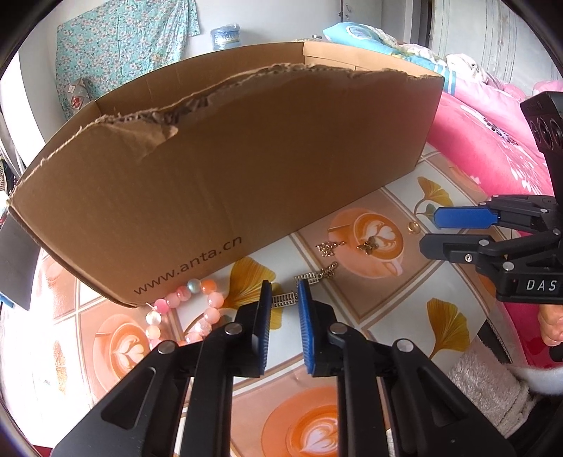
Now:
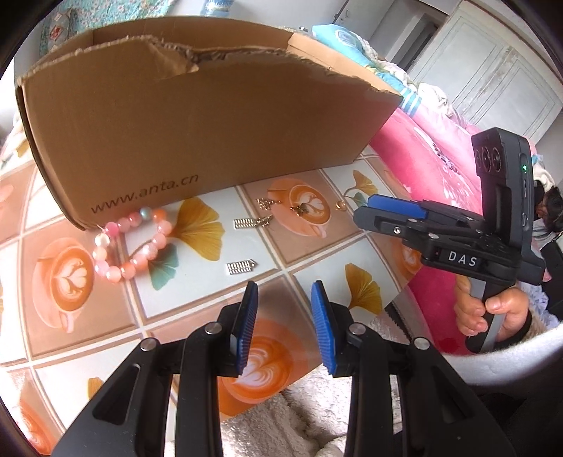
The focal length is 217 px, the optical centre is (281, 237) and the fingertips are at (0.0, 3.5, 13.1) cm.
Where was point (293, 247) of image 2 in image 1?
[365, 296]
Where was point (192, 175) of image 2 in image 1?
[234, 238]
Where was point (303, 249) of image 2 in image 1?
[377, 295]
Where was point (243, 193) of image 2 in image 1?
[300, 241]
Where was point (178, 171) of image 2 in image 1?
[214, 239]
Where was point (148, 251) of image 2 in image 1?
[201, 328]
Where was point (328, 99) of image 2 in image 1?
[365, 106]
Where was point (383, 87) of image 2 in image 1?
[421, 72]
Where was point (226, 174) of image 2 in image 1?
[274, 226]
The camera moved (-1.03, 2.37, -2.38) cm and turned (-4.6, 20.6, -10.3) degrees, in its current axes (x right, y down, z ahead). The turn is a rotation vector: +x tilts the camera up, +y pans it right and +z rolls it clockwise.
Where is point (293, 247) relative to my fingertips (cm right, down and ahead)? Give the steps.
Same point in image 1: (365, 296)
Lens distortion: too large to triangulate
Depth ≈ 16.2 cm
Right of the camera = (x - centre x) * depth / focal length = (293 - 281) * 16.2 / 217 = 0.9 cm
Down from the camera = (y - centre y) * depth / focal length = (247 - 237) * 16.2 / 217 = 0.7 cm
Offset = (right, down, depth) - fingertips = (0.9, 0.7, 16.2) - (0.0, 3.5, 13.1) = (0.9, -2.8, 3.1) cm
Would closing now pinch that exact spot? no
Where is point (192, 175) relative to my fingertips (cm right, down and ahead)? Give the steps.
Same point in image 1: (234, 238)
Lens distortion: too large to triangulate
Depth ≈ 13.1 cm
Right of the camera ≈ -5.9 cm
Down from the camera ≈ -4.1 cm
Offset = (right, down, depth) - fingertips = (-5.9, -4.1, 13.1) - (0.0, 3.5, 13.1) = (-5.9, -7.6, 0.0) cm
Would closing now pinch that exact spot? no
